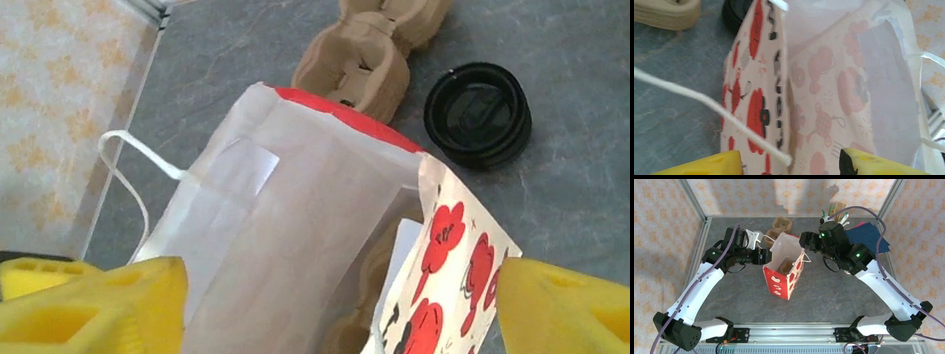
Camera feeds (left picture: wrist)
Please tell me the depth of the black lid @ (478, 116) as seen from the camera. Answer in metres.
0.405 metres.
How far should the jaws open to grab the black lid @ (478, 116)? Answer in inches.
3.4 inches.
